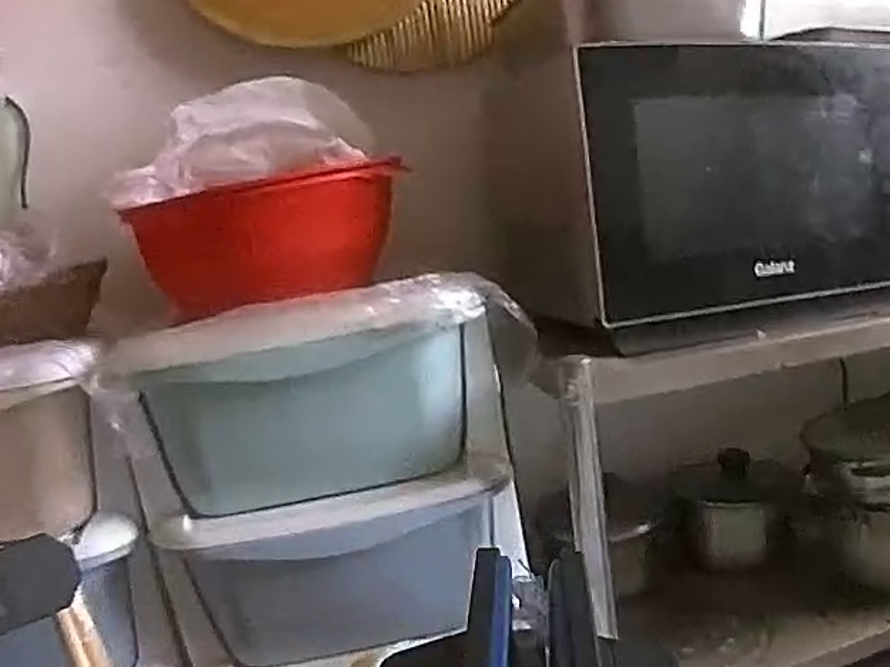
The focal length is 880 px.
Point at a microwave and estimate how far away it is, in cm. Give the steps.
Location: (665, 183)
Endpoints: (720, 40), (742, 307)
Apparent size = √((742 - 720)² + (307 - 40)²) = 268 px
Physical size ≈ 25.2 cm
Depth = focal length × physical size / apparent size = 880 × 25.2 / 268 = 82.7 cm
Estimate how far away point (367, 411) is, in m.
0.745
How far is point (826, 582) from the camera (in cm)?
99.5
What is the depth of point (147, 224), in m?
0.741
